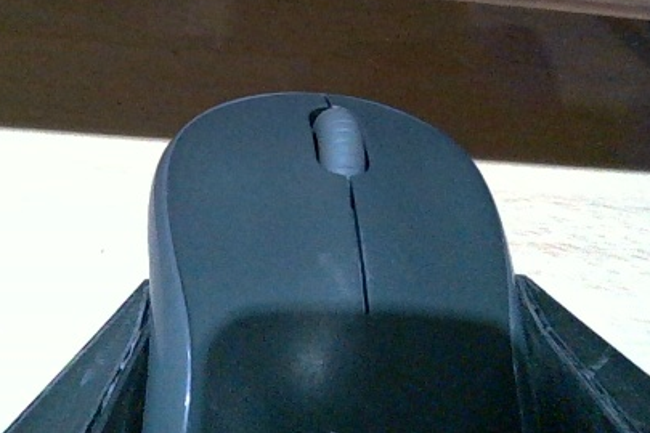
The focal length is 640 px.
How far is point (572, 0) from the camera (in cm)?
10.8
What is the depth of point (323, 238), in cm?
8.9
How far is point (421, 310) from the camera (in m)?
0.086
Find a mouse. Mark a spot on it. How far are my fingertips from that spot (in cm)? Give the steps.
Where the fingertips would meet: at (328, 305), depth ≈ 10.0 cm
Mouse: at (333, 395), depth ≈ 7.7 cm
Ahead = object depth - fingertip depth = 7.7 - 10.0 = -2.3 cm
Right of the fingertips ≈ -0.1 cm
Down from the fingertips ≈ 0.6 cm
Straight-line distance = √(ahead² + right² + down²) = √((-2.3)² + (-0.1)² + 0.6²) = 2.4 cm
